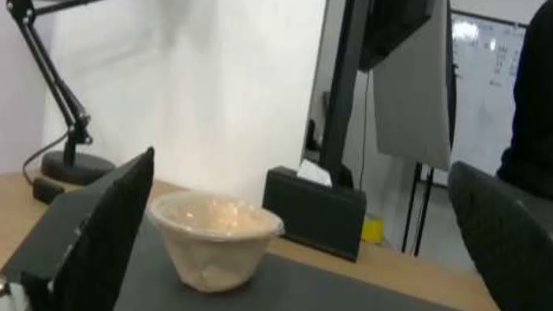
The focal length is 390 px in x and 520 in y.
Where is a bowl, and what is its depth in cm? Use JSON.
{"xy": [214, 237], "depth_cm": 42.6}
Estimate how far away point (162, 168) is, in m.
0.98
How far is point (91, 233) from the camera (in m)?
0.10
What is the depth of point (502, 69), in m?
2.56
